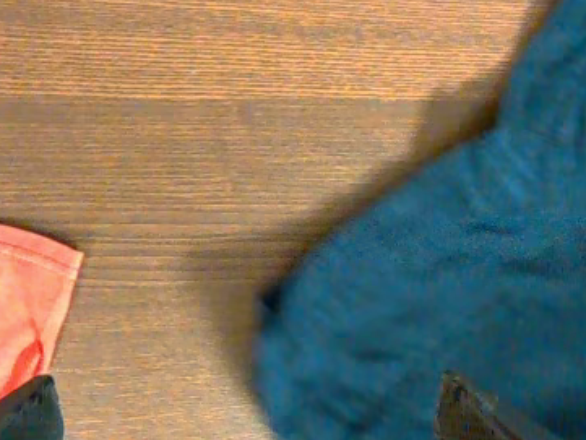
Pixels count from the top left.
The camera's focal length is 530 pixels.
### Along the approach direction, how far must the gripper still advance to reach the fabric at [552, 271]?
0.217 metres

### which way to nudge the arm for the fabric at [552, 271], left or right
right

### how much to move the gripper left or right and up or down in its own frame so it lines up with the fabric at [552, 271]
0.193 metres right; 0.109 metres down

